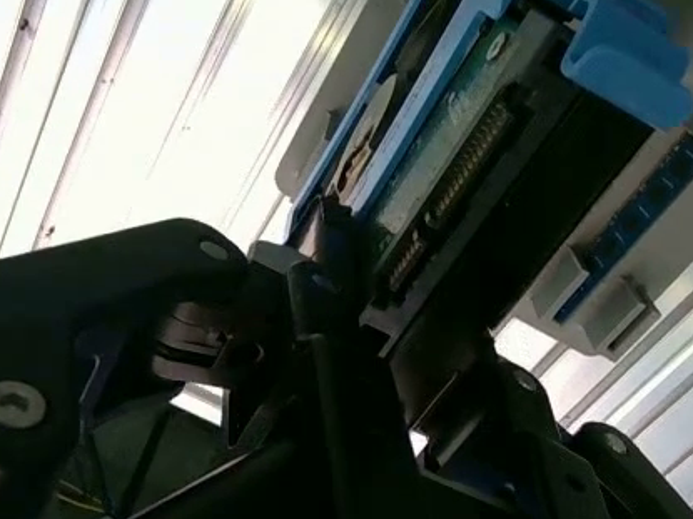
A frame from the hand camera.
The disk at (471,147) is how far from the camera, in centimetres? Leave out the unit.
11.4
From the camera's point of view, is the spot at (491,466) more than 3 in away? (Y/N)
Y
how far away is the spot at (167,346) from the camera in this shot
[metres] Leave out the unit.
0.105
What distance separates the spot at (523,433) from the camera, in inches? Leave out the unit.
4.0
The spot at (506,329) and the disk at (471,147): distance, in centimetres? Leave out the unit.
27.6
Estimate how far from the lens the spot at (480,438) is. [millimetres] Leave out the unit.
116
